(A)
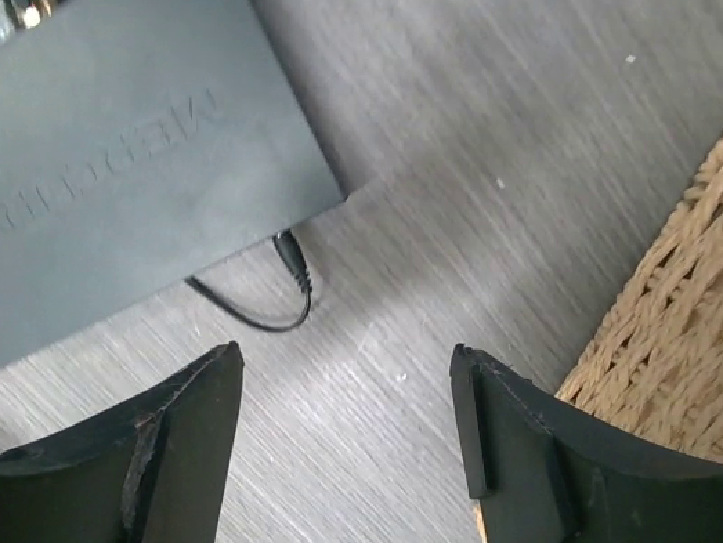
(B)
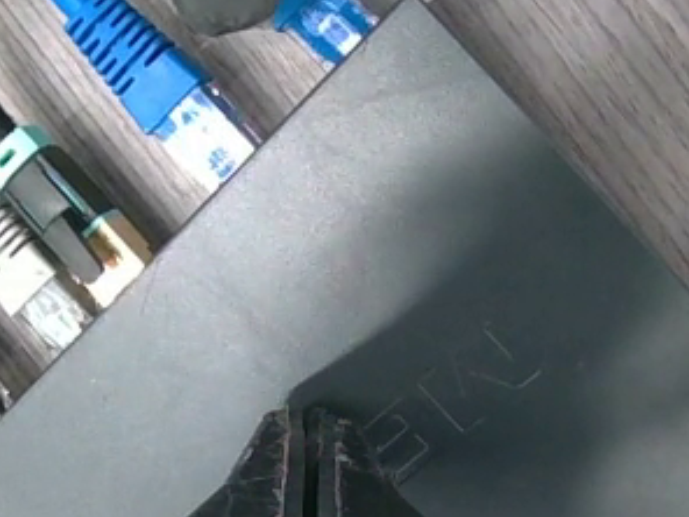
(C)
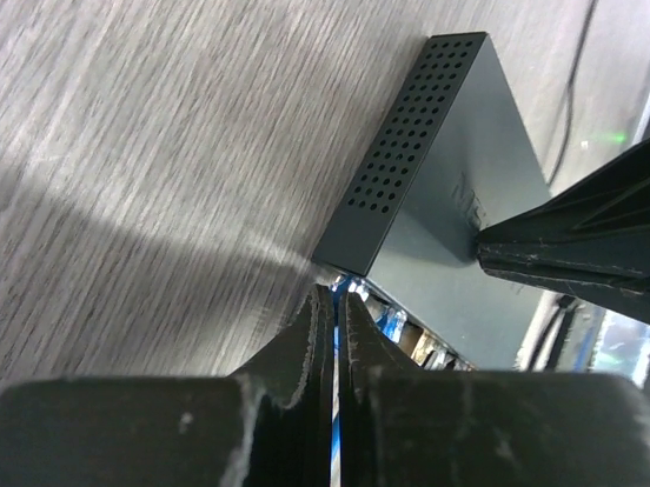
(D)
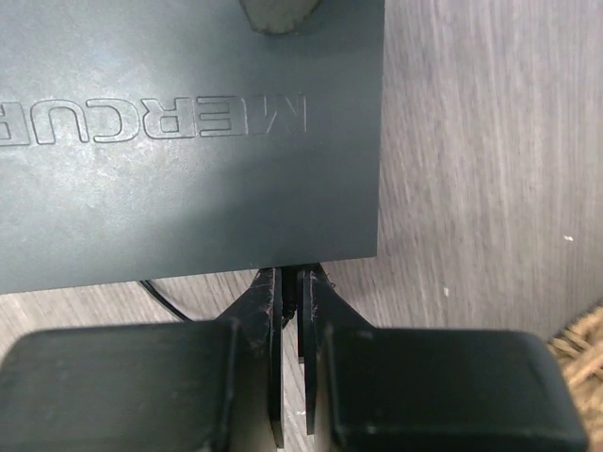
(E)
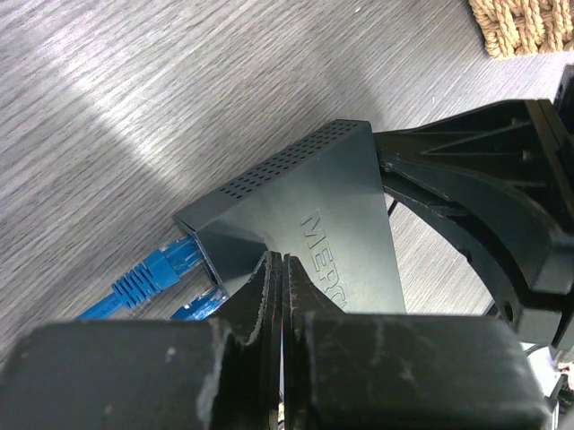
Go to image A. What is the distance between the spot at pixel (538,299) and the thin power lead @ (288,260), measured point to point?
About 10.6 cm
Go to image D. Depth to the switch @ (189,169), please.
About 11.2 cm
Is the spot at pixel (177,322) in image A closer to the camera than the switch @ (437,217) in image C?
No
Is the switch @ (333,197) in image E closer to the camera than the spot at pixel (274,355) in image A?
Yes
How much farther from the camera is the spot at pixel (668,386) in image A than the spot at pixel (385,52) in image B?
3.5 cm
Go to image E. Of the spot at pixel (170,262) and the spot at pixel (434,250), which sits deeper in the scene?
The spot at pixel (434,250)
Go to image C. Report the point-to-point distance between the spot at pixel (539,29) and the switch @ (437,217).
About 15.2 cm
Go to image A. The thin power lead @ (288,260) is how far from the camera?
About 21.3 cm
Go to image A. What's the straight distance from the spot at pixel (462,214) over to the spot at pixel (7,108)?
About 17.2 cm
